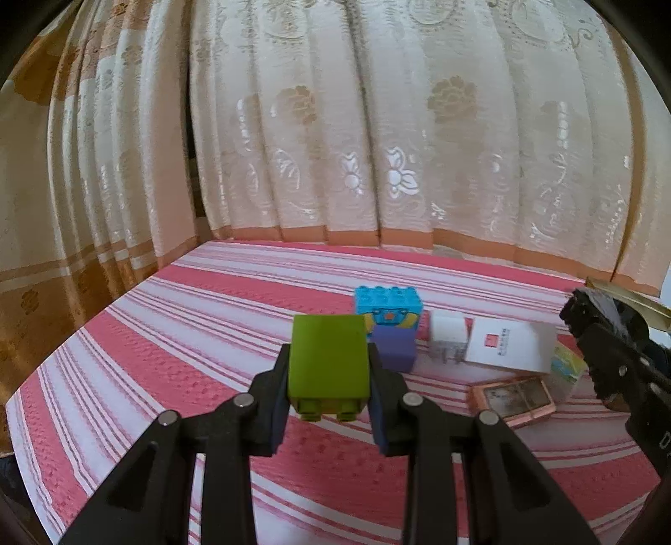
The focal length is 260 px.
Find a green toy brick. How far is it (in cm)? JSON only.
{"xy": [329, 361], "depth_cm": 9.6}
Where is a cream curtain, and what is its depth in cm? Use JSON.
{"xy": [336, 126], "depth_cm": 33.8}
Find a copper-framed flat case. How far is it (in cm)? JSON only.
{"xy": [514, 396], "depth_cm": 14.3}
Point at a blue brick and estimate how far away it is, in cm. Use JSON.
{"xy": [388, 306], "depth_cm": 22.5}
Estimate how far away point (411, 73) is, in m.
0.289
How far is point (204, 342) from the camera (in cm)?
24.8
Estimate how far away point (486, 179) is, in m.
0.313
